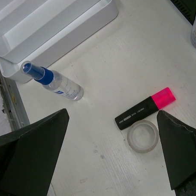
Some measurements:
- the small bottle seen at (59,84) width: 2.9 centimetres
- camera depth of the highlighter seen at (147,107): 27.4 centimetres
